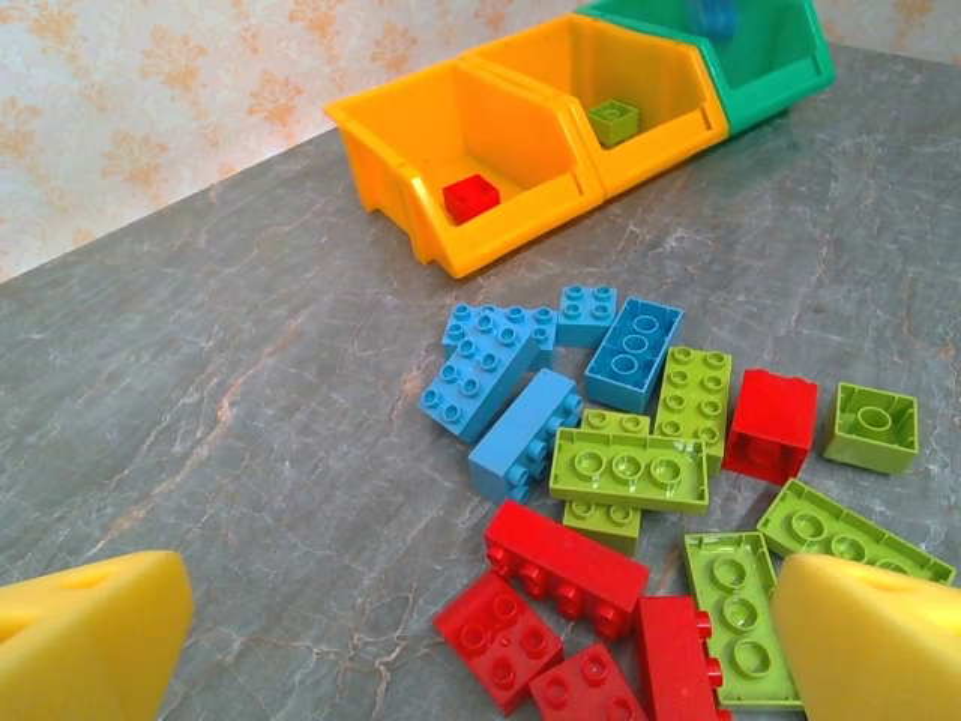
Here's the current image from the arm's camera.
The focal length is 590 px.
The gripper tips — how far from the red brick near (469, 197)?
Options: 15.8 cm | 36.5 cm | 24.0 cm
36.5 cm

